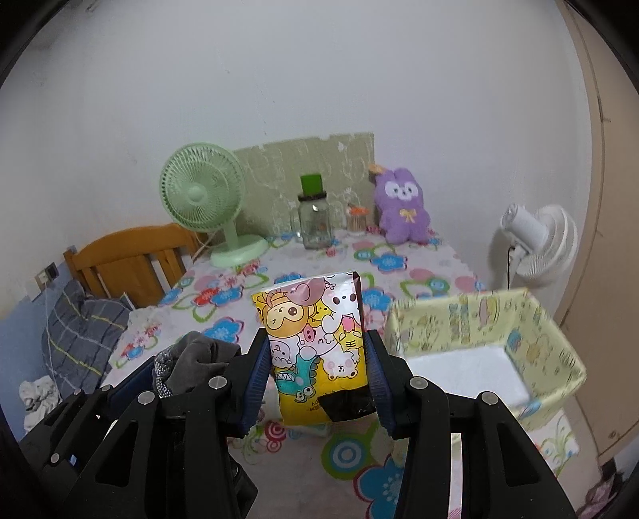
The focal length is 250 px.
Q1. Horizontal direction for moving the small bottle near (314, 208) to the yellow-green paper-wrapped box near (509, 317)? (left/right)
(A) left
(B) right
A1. (B) right

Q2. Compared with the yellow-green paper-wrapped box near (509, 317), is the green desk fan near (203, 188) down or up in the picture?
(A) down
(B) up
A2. (B) up

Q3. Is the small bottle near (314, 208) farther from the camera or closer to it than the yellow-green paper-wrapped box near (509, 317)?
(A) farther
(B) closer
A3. (A) farther

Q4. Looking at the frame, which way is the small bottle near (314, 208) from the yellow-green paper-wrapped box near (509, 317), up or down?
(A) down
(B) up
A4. (B) up

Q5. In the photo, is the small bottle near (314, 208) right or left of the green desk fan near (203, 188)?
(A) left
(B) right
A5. (B) right

